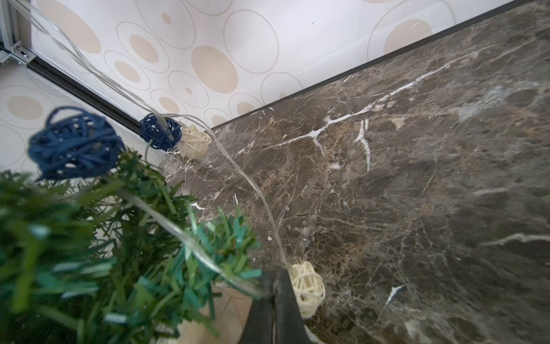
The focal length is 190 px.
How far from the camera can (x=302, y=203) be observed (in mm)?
238

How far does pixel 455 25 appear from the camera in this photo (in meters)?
0.240

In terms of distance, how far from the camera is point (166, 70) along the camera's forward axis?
451 mm

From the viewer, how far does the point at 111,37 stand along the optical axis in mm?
408

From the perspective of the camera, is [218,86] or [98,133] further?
[218,86]

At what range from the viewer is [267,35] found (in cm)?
32.9

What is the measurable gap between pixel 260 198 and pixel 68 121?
0.220m

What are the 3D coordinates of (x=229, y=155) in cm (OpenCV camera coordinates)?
(-9.3, -3.1, 40.2)

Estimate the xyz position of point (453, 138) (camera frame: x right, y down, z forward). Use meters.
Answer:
(0.162, -0.027, 0.172)

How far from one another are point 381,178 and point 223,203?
246mm

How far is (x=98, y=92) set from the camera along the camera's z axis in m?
0.587

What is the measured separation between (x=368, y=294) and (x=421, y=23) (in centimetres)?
32.3

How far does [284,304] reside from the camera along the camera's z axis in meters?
0.071

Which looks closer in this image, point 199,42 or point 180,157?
point 199,42

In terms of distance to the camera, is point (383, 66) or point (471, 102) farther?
point (383, 66)

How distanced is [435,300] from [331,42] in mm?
330

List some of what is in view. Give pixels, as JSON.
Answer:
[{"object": "cream ball", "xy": [308, 287]}]

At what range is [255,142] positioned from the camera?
0.365 m
